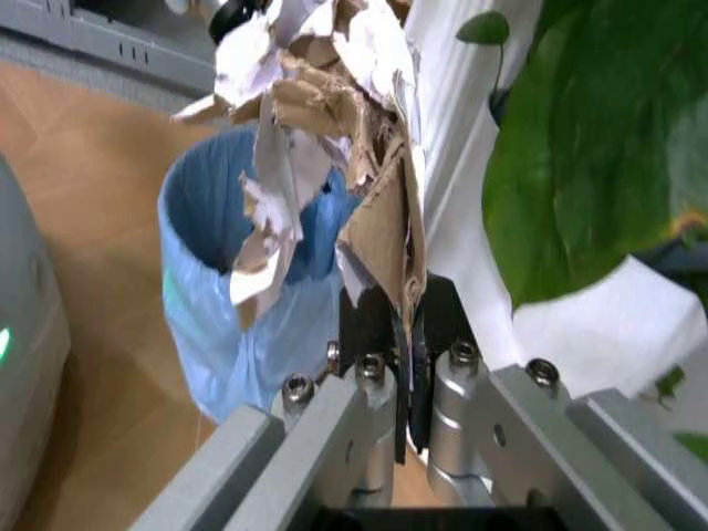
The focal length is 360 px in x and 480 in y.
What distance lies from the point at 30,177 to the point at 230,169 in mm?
584

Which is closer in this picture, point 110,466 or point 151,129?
point 110,466

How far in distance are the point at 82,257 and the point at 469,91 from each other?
77.0 centimetres

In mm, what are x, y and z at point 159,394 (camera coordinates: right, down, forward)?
(-306, 154, 574)

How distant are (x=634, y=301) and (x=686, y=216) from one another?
0.18m

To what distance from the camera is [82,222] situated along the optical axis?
67.6cm

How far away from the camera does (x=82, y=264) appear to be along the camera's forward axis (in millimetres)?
628

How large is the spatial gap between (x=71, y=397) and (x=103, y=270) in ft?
0.62

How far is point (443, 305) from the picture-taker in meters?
0.12

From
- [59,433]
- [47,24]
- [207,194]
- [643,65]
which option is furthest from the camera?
[47,24]

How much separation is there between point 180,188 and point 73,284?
0.41m

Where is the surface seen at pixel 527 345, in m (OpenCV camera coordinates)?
(0.226, 0.076, 0.457)

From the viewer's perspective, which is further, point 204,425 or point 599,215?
point 204,425

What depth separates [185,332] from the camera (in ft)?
1.00

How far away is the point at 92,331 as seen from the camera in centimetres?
57.3

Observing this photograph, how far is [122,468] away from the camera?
1.634 feet

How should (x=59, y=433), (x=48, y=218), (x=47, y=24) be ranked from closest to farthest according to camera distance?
(x=59, y=433)
(x=48, y=218)
(x=47, y=24)

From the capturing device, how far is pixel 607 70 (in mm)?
271

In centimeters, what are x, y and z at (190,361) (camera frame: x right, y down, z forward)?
(-14.2, 6.3, 32.0)

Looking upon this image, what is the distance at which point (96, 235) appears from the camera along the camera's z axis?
2.205 feet

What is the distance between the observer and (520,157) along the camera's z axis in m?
0.34

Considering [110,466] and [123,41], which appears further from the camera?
[123,41]

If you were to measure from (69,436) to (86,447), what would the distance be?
0.084 ft
